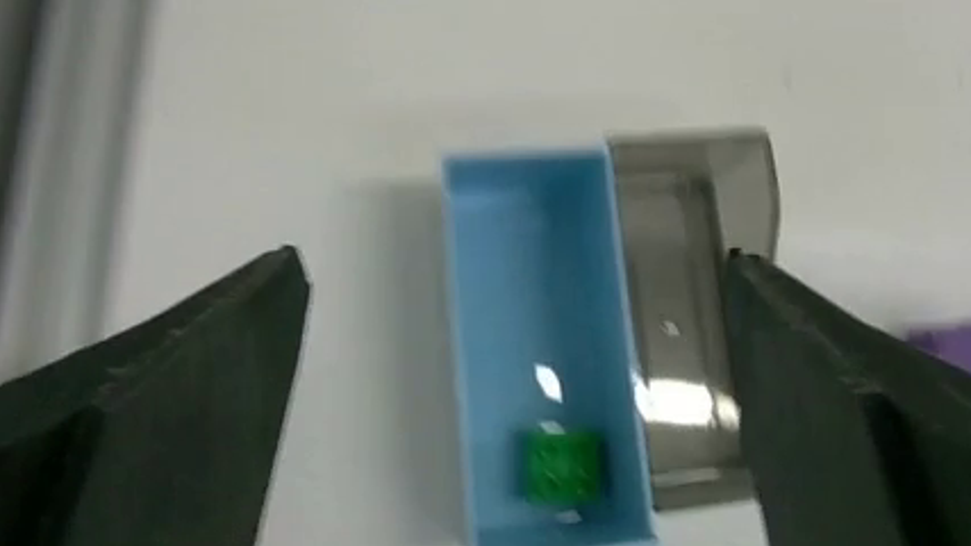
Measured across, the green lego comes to 3.4 cm.
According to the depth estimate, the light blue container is 44.4 cm from the camera.
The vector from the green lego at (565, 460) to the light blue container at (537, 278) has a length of 8.8 cm.
